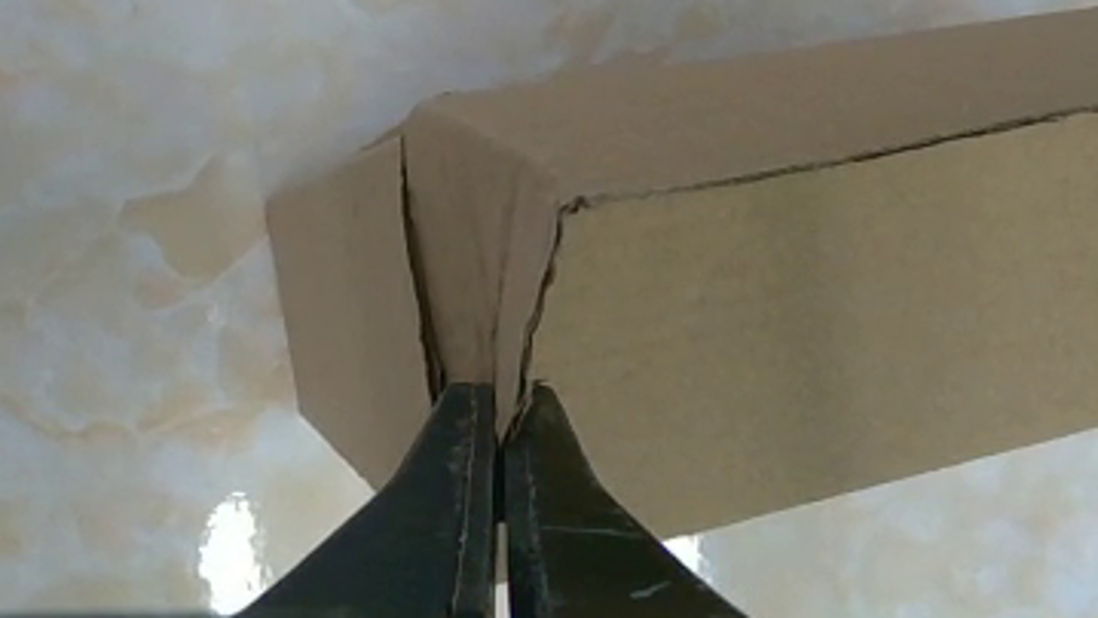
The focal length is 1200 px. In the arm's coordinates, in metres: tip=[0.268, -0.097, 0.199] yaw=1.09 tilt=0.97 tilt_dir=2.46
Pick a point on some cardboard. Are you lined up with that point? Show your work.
Cardboard: at (796, 276)
Where the gripper would land if lowered vertically: (340, 381)
Gap right in the image ~ 0.044 m
Gap up in the image ~ 0.019 m
Image right, in the arm's axes = (cos(yaw), sin(yaw)) = (cos(1.09), sin(1.09)) = (0.462, 0.887)
Image up, in the arm's axes = (-sin(yaw), cos(yaw)) = (-0.887, 0.462)
Move = gap right * image right + gap up * image up = 0.044 * (0.462, 0.887) + 0.019 * (-0.887, 0.462) = (0.003, 0.048) m
Goal = tip + move = (0.268, -0.097) + (0.003, 0.048) = (0.271, -0.049) m
Length of the move = sqrt(0.003**2 + 0.048**2) = 0.048 m
Lined up (within 0.02 m)? 0.048 >= 0.02, so no
